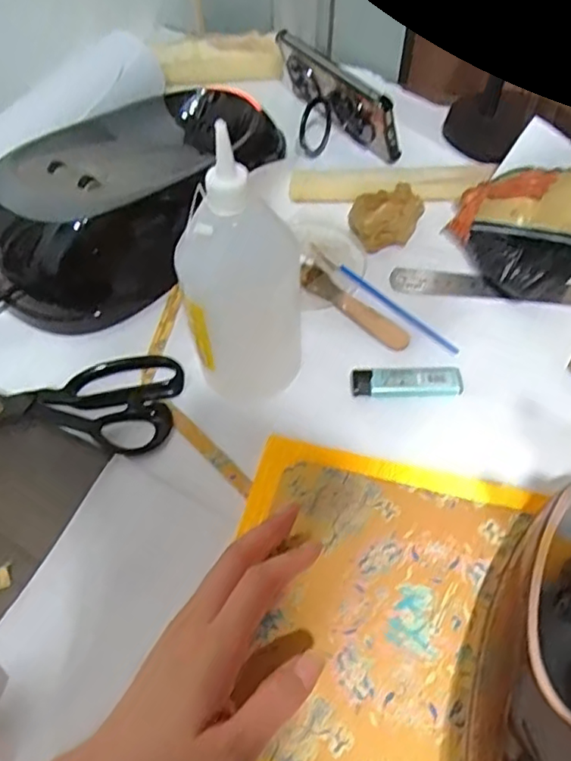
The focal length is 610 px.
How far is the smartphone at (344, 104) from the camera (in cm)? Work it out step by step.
Edges: (280, 30), (395, 163)
Actual span across the view: about 17.2 cm
Apparent span = sqrt((395 - 280)^2 + (163 - 30)^2) = 176 px
Depth = focal length * actual span / apparent span = 610 * 17.2 / 176 = 59.6 cm
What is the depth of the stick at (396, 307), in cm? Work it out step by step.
Edges: (338, 267), (458, 353)
Actual span across the view: about 11.8 cm
Apparent span = sqrt((458 - 338)^2 + (353 - 267)^2) = 148 px
Depth = focal length * actual span / apparent span = 610 * 11.8 / 148 = 48.6 cm
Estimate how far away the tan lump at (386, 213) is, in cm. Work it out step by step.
Edges: (351, 230), (424, 207)
Actual span across the view: about 6.6 cm
Apparent span = sqrt((424 - 351)^2 + (230 - 207)^2) = 77 px
Depth = focal length * actual span / apparent span = 610 * 6.6 / 77 = 52.3 cm
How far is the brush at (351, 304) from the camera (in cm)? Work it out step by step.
Edges: (300, 270), (406, 348)
Actual span across the view: about 10.4 cm
Apparent span = sqrt((406 - 300)^2 + (348 - 270)^2) = 132 px
Depth = focal length * actual span / apparent span = 610 * 10.4 / 132 = 48.1 cm
